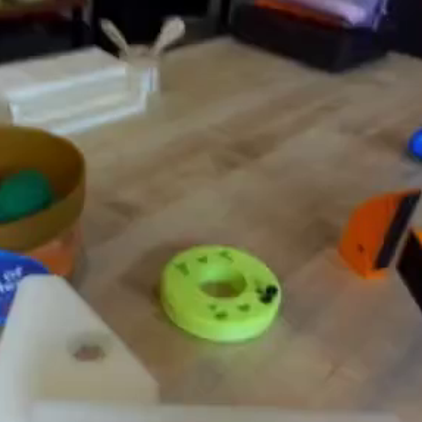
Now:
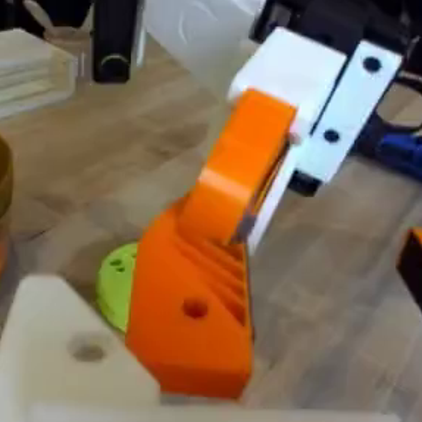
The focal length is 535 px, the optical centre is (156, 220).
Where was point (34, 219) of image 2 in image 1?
[105, 223]
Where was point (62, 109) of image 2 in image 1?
[132, 121]
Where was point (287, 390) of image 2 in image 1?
[349, 399]
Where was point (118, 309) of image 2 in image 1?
[181, 311]
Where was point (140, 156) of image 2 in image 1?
[206, 166]
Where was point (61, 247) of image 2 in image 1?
[129, 249]
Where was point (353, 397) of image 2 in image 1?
[420, 410]
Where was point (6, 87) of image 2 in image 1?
[80, 101]
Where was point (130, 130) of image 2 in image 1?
[197, 140]
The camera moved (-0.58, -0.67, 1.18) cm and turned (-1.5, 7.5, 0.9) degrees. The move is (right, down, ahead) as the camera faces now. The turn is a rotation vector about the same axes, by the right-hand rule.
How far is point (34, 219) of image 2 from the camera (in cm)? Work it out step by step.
Same point in image 1: (105, 223)
Lens distortion: small
Without the rotation = (105, 223) rotated by (1.5, -7.5, -0.9) degrees = (33, 210)
Disparity in y = 210 - 219 = -9 px, too small to triangulate
Depth ~ 46.3 cm
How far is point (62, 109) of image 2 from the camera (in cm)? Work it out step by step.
Same point in image 1: (132, 121)
Lens distortion: small
Without the rotation = (132, 121) rotated by (1.5, -7.5, -0.9) degrees = (59, 106)
Disparity in x = 59 - 62 = -3 px, too small to triangulate
Depth ~ 64.3 cm
